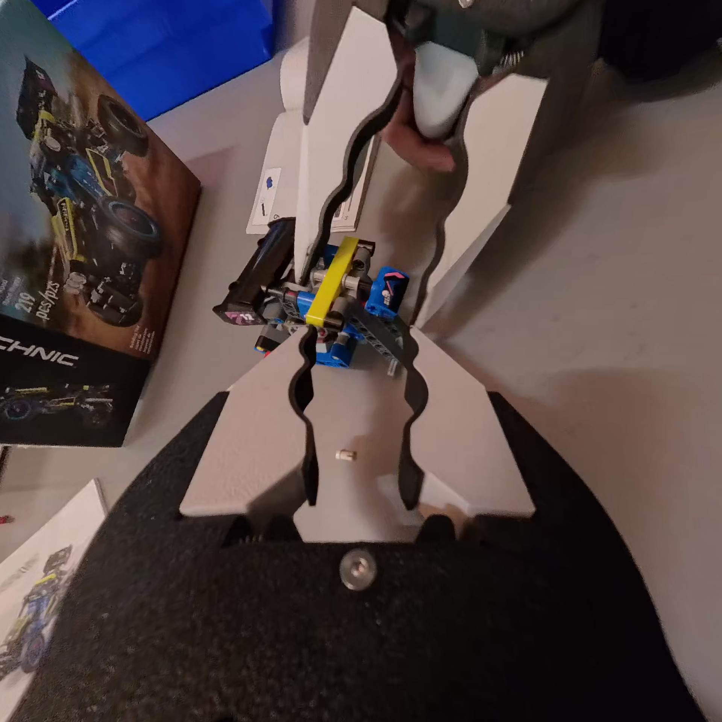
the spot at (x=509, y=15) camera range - 10.3 cm
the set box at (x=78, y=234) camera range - 20.0 cm
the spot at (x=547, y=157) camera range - 19.8 cm
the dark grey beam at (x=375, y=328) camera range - 14.8 cm
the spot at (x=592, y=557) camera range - 5.5 cm
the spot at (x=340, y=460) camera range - 18.0 cm
